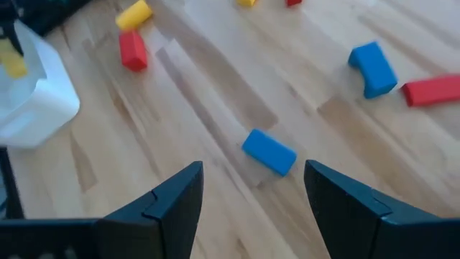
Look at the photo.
- Distance from the jaw tips to the blue block at [269, 152] along the approach axis? Answer in a sentence.
- The blue block at [269, 152] lies ahead of the gripper tips, along the gripper axis, by 15.4 cm.
- Follow the gripper's pointing line: does it get within 3.2 cm of the blue block at [269, 152]?
- No
